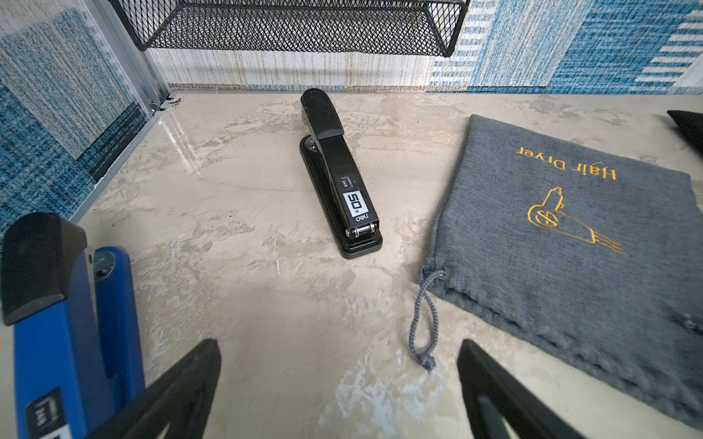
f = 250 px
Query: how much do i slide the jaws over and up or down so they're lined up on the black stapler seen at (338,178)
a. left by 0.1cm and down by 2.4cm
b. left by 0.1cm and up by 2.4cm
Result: b
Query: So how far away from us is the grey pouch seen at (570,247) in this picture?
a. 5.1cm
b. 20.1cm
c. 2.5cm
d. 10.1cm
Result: b
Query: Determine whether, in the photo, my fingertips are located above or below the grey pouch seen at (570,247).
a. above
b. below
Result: b
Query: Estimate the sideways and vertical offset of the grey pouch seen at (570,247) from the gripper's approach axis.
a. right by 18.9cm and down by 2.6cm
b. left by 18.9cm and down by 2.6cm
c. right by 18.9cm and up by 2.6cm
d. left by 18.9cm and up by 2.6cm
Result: a
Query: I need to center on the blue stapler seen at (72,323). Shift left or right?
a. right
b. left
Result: b
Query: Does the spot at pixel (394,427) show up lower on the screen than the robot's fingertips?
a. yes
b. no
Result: a
